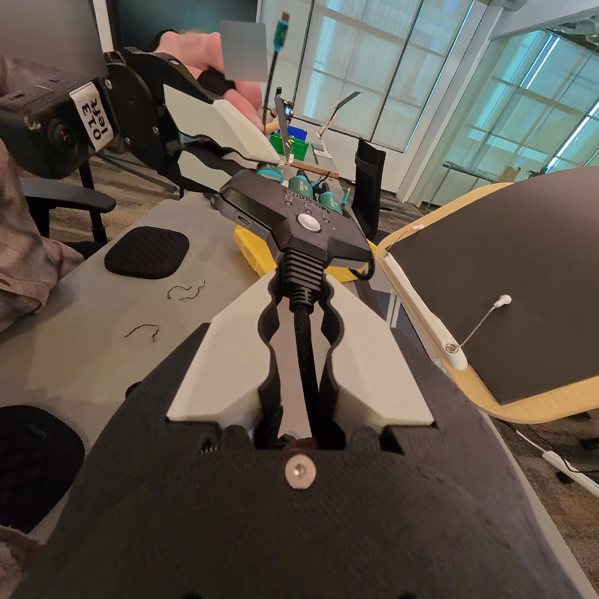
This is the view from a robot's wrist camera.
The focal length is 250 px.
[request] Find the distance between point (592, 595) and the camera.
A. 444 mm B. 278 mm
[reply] B. 278 mm
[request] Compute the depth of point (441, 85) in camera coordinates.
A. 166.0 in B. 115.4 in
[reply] A. 166.0 in
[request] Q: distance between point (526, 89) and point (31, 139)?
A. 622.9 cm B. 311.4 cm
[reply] A. 622.9 cm
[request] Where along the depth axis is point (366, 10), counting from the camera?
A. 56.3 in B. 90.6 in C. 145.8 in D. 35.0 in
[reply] C. 145.8 in
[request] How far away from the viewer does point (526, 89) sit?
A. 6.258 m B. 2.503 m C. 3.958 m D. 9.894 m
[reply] C. 3.958 m
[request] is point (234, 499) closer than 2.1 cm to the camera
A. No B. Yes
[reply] A. No
